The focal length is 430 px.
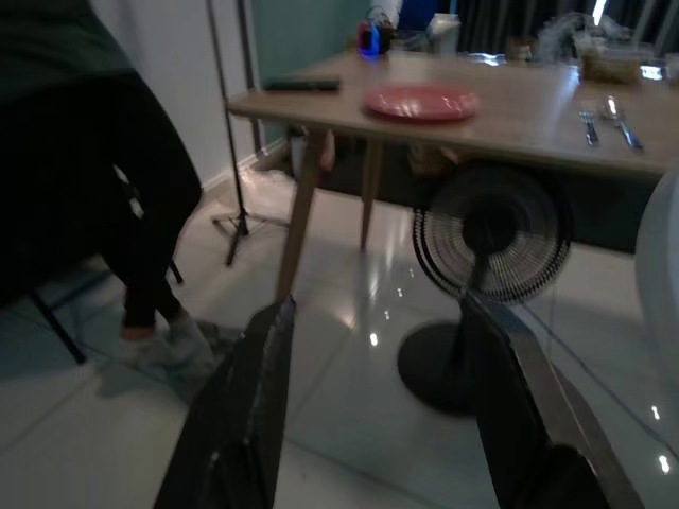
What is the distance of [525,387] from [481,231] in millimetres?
840

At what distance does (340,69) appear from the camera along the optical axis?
1.009 m

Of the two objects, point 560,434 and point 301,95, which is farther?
point 301,95

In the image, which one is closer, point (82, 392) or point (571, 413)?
point (571, 413)

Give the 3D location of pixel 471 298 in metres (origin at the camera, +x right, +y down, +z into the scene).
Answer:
(0.030, 0.011, 0.102)

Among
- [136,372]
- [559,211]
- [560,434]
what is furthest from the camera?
[136,372]

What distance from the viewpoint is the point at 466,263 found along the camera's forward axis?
2.957ft

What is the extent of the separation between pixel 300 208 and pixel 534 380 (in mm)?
889

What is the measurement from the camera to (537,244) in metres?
0.839

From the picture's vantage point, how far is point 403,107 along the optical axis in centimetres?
75.7

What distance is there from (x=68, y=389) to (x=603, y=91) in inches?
56.50

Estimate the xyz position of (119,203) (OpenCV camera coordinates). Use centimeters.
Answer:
(-48.5, -10.9, 93.6)

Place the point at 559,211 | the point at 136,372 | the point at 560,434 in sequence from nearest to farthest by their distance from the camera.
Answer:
the point at 560,434 → the point at 559,211 → the point at 136,372

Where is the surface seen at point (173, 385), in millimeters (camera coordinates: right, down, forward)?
(-415, 324, 1058)

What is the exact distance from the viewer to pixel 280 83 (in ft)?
2.896

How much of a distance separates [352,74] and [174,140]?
417 millimetres

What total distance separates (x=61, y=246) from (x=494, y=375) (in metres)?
1.039

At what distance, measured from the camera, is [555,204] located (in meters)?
0.800

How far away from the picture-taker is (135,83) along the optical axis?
0.855 metres

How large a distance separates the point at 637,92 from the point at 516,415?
1121 mm

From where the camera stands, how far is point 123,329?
98.9 centimetres

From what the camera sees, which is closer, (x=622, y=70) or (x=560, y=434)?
(x=560, y=434)

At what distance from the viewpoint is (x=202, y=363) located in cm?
104.1
